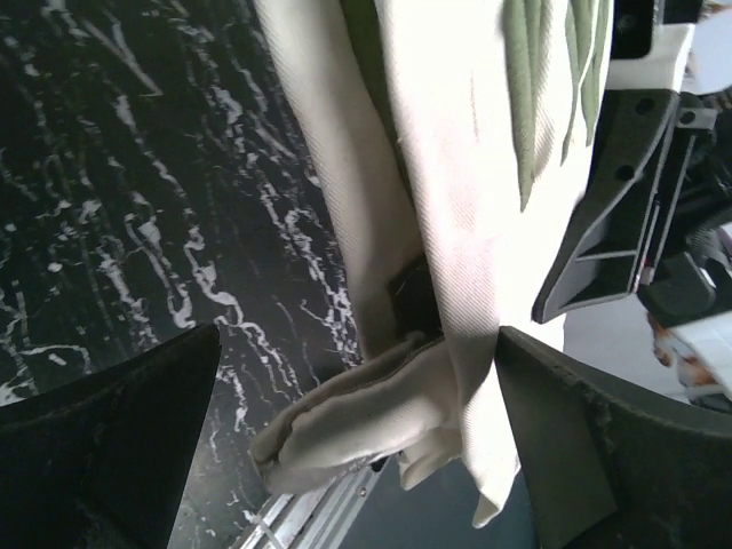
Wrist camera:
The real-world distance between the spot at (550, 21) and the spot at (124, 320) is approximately 0.333 m.
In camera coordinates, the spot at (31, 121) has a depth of 0.325 m.
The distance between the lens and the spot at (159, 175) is 0.396 m.
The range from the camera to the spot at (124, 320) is 0.340 m.
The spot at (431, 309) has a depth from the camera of 0.150 m.
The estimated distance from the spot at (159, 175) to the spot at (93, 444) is 0.362 m.
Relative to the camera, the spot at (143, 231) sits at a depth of 0.371 m.
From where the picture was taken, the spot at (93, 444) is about 0.080 m away.
